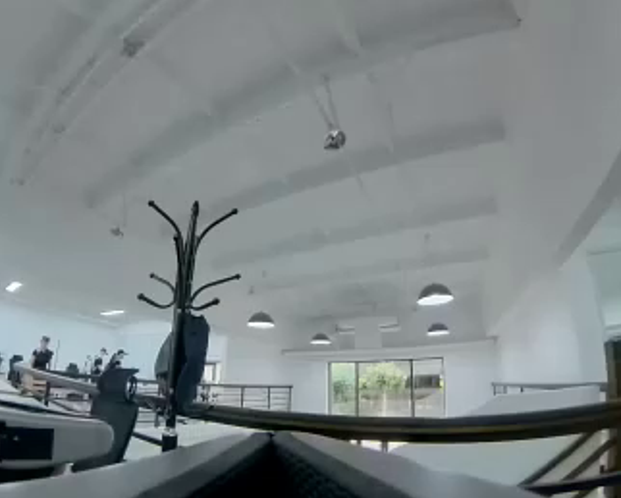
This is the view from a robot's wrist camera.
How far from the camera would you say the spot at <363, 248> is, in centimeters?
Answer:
515.8 cm
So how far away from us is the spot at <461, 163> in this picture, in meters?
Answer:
3.551 m
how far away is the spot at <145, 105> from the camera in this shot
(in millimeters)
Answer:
2668 mm
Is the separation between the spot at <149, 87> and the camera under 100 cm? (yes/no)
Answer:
no
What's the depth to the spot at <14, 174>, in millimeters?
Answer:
2817 mm
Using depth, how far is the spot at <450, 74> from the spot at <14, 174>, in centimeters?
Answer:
541.1 cm
